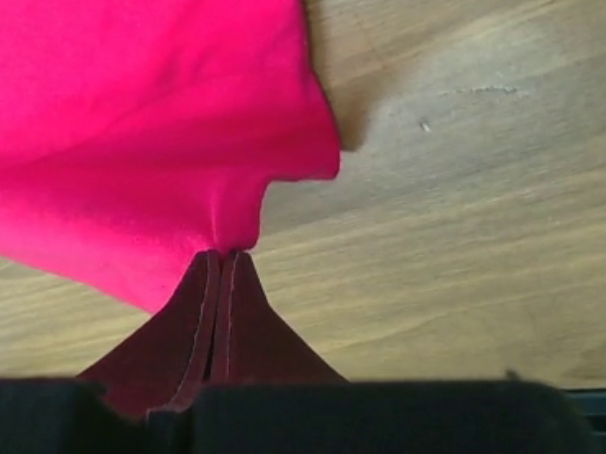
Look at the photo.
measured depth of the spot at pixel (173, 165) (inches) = 11
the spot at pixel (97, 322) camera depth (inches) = 15
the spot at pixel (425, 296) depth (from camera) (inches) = 10
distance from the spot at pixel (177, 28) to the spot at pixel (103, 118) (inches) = 3
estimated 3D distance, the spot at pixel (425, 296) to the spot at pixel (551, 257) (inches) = 2
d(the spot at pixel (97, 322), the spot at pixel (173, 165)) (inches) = 6
